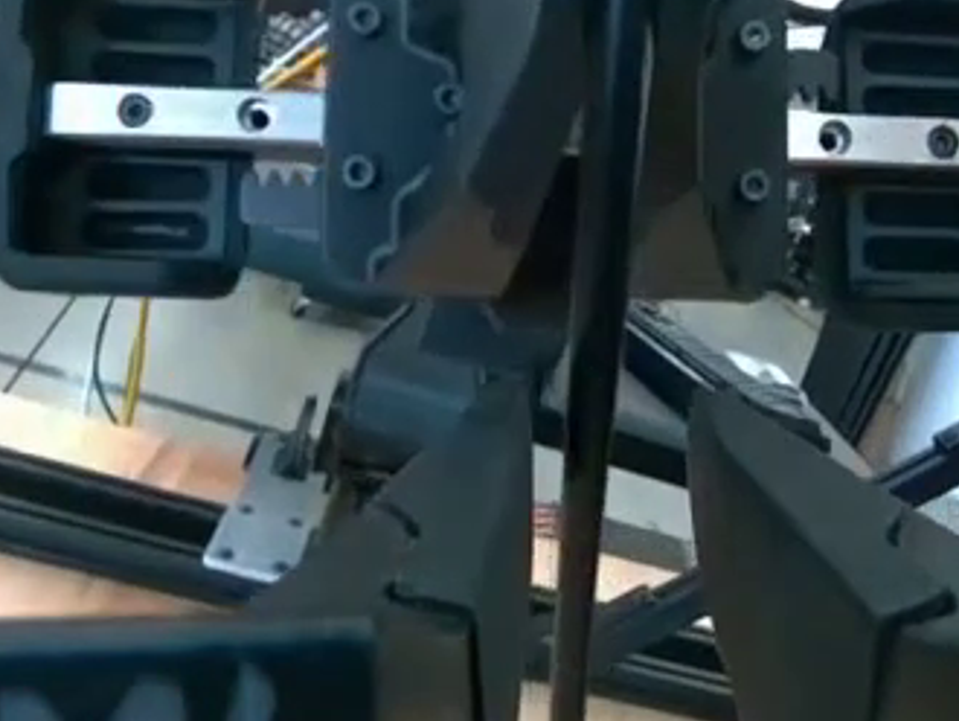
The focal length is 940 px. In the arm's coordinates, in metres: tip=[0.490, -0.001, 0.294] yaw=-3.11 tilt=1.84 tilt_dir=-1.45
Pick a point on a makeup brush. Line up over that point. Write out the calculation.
Makeup brush: at (588, 402)
Going straight down, the gripper lands at: (624, 428)
Offset right in the picture ≈ -0.005 m
Offset up in the picture ≈ 0.005 m
Picture right, in the arm's axes = (cos(yaw), sin(yaw)) = (cos(-3.11), sin(-3.11)) = (-1.000, -0.032)
Picture up, in the arm's axes = (-sin(yaw), cos(yaw)) = (0.032, -1.000)
Move = offset right * picture right + offset up * picture up = -0.005 * (-1.000, -0.032) + 0.005 * (0.032, -1.000) = (0.005, -0.005) m
Goal = tip + move = (0.490, -0.001) + (0.005, -0.005) = (0.495, -0.006) m
Length of the move = sqrt(0.005^2 + (-0.005)^2) = 0.007 m
Lined up already (within 0.02 m)? 0.007 < 0.02, so yes
